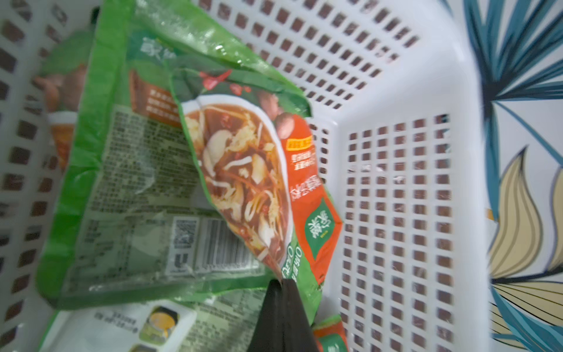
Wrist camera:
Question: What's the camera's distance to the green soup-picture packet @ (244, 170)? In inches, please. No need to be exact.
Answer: Somewhere near 4 inches.

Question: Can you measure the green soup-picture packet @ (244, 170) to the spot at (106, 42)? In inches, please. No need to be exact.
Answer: Close to 3 inches.

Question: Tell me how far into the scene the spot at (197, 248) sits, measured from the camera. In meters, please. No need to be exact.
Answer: Its depth is about 0.12 meters.

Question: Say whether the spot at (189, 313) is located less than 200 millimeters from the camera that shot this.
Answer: Yes

